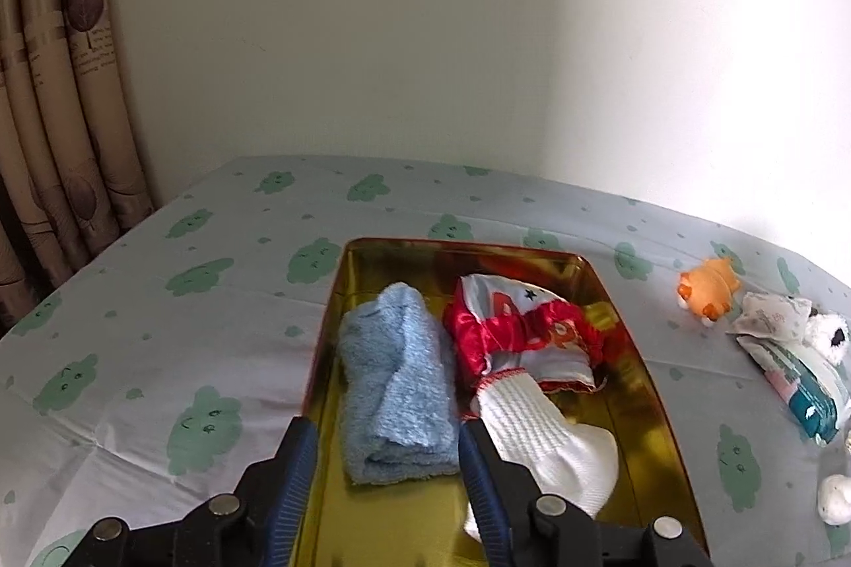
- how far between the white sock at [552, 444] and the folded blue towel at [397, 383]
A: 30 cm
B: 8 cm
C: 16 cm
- B: 8 cm
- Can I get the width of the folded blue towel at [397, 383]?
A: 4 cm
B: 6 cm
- B: 6 cm
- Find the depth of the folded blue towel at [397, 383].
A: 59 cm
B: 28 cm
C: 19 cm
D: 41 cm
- C: 19 cm
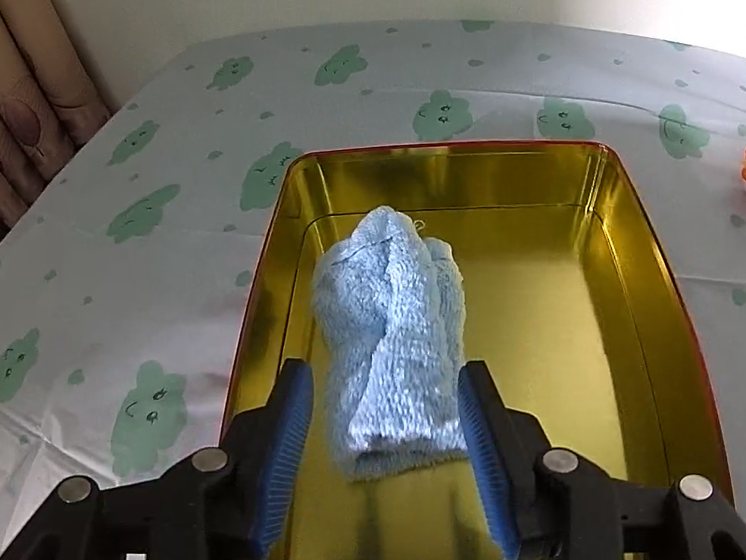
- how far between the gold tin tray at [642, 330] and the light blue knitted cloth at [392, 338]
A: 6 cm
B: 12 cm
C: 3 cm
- B: 12 cm
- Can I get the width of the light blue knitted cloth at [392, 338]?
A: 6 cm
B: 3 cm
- A: 6 cm
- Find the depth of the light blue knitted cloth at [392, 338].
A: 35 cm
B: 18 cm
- B: 18 cm
